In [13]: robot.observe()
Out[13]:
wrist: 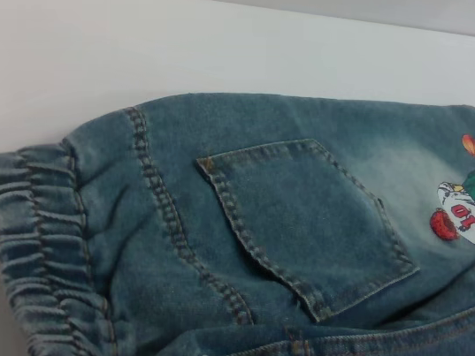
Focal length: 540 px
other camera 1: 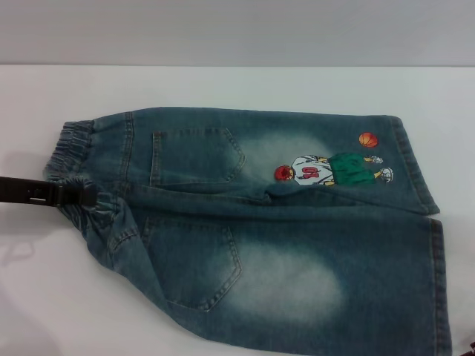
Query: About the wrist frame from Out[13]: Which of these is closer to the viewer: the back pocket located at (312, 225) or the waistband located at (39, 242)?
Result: The waistband.
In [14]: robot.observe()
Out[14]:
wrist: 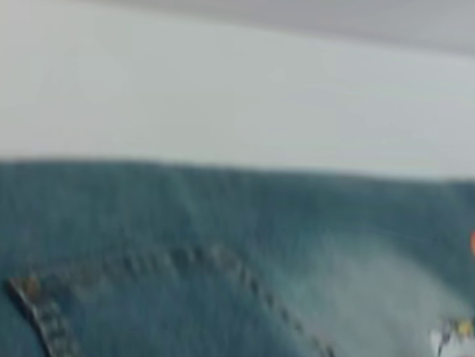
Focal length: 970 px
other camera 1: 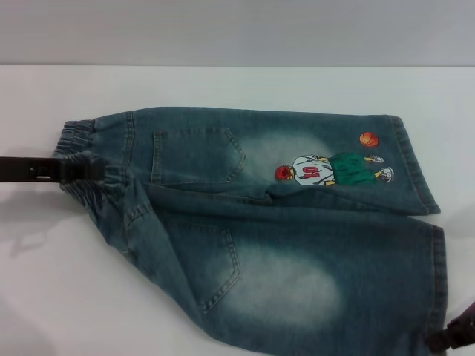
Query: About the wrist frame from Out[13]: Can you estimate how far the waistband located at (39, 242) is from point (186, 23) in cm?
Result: 23.9 centimeters.
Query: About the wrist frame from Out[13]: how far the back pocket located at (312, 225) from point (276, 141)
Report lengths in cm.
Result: 6.8 centimeters.
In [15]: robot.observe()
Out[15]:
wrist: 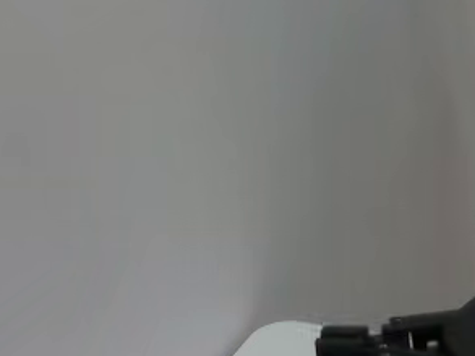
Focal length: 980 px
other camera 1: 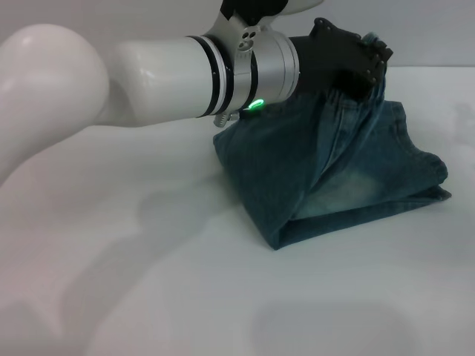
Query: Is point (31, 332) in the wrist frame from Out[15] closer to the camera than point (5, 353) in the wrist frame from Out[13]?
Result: No.
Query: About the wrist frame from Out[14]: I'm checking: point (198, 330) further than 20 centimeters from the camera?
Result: Yes.
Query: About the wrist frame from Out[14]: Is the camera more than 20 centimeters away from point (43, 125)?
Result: Yes.
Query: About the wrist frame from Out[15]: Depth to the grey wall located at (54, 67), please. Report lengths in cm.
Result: 49.6 centimeters.
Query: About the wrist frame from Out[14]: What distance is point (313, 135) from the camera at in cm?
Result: 55.0 centimeters.
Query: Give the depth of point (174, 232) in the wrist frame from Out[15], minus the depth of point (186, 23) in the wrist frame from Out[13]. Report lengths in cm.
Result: 20.4 centimeters.
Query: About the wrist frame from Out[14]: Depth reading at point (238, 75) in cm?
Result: 54.0 centimeters.
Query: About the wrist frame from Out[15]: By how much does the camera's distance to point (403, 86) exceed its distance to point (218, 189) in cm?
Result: 37.4 centimeters.
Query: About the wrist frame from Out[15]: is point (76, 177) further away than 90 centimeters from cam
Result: No.
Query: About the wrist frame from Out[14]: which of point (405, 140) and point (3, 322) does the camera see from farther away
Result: Point (405, 140).
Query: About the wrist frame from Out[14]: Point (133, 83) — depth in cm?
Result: 47.2 centimeters.
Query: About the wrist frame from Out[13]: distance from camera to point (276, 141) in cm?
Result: 38.4 centimeters.
